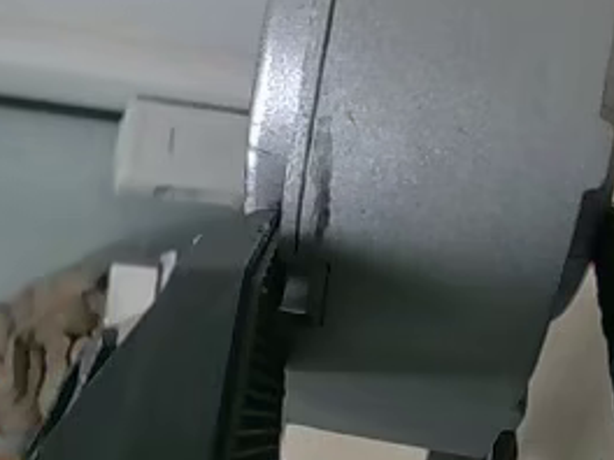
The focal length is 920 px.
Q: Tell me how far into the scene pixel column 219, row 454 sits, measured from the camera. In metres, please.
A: It's 0.06 m away.
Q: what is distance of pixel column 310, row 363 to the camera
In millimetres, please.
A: Pixel column 310, row 363 sits about 96 mm away.
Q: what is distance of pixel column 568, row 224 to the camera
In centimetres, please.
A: I'd say 9 cm.
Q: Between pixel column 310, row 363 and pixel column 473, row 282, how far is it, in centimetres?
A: It's about 2 cm.
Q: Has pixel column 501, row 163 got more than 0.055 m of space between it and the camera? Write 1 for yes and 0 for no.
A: 1
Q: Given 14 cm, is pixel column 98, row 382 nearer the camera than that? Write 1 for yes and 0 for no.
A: 1
